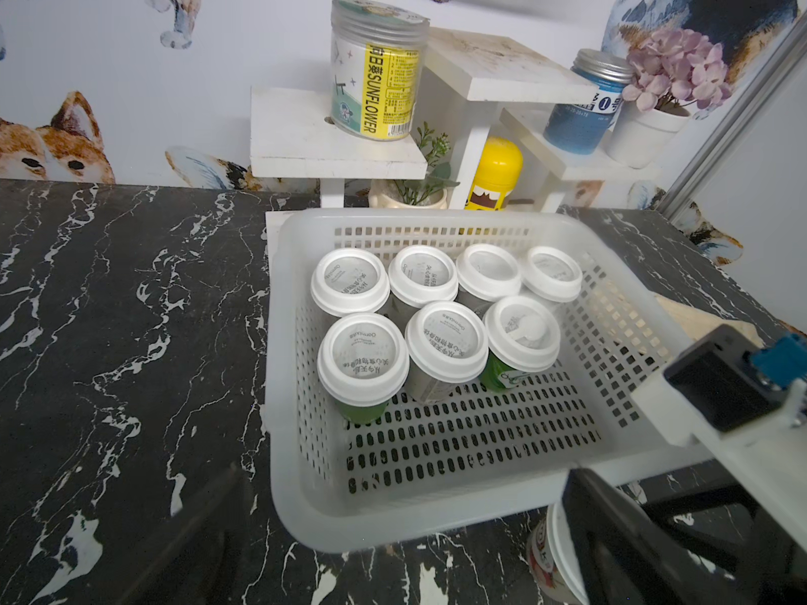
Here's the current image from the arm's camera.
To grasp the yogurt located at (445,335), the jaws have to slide right.
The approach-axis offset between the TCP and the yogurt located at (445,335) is 7 inches.
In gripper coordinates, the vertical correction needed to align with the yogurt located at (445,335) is 3 inches down.
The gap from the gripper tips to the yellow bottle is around 16 inches.
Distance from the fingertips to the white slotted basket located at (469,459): 9 inches.
